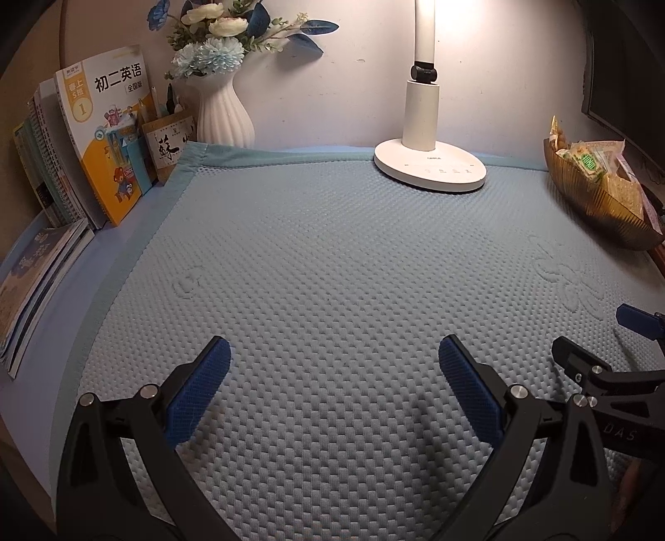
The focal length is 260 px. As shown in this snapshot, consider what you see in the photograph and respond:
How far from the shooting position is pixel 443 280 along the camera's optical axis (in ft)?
0.578

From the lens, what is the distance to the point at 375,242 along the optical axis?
20.9 cm

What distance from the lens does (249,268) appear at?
197 millimetres

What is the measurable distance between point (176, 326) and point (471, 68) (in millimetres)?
529

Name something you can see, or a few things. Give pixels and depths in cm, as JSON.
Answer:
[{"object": "blue textured mat", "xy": [332, 258], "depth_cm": 19.9}]

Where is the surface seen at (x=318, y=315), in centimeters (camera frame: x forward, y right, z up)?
(16.3, -0.8, -3.1)

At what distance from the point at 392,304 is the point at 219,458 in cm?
14.2

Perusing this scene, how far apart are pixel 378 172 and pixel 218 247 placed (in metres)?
0.210

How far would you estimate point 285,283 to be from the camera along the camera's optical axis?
0.603 feet

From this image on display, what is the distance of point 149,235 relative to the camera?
239 millimetres

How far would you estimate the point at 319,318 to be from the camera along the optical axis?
16.1cm

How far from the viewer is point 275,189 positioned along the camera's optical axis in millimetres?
285

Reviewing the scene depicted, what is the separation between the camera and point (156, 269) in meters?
0.202

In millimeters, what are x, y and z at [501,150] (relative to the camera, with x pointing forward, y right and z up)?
(379, 330, 228)

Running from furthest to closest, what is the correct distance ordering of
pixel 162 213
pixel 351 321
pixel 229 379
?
1. pixel 162 213
2. pixel 351 321
3. pixel 229 379

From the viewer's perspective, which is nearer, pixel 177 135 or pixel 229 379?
pixel 229 379

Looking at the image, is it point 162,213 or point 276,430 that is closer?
point 276,430

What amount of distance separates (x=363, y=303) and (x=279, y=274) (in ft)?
0.218
